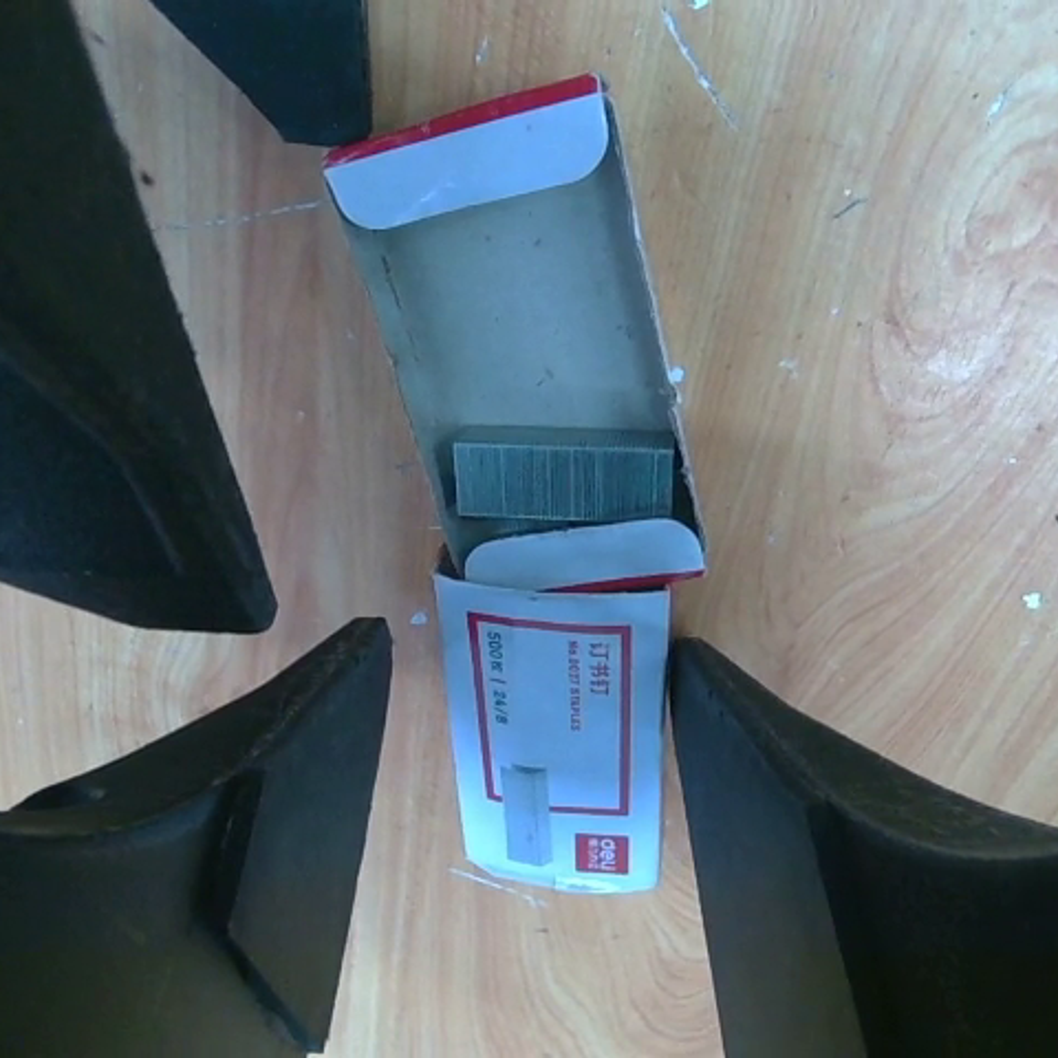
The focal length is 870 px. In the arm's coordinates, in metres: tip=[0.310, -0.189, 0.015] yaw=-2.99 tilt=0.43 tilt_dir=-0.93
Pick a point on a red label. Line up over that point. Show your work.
Red label: at (602, 854)
Where the gripper would land: (527, 643)
Error right in the picture ≈ 0.016 m
Error up in the picture ≈ -0.041 m
Picture right, in the arm's axes = (cos(yaw), sin(yaw)) = (cos(-2.99), sin(-2.99)) = (-0.989, -0.151)
Picture up, in the arm's axes = (-sin(yaw), cos(yaw)) = (0.151, -0.989)
Move = error right · picture right + error up · picture up = 0.016 · (-0.989, -0.151) + (-0.041) · (0.151, -0.989) = (-0.022, 0.038) m
New position = tip + move = (0.310, -0.189) + (-0.022, 0.038) = (0.288, -0.151) m
Length of the move = √((-0.022)² + 0.038²) = 0.044 m
Lined up to begin with (within 0.02 m)? 0.044 ≥ 0.02, so no
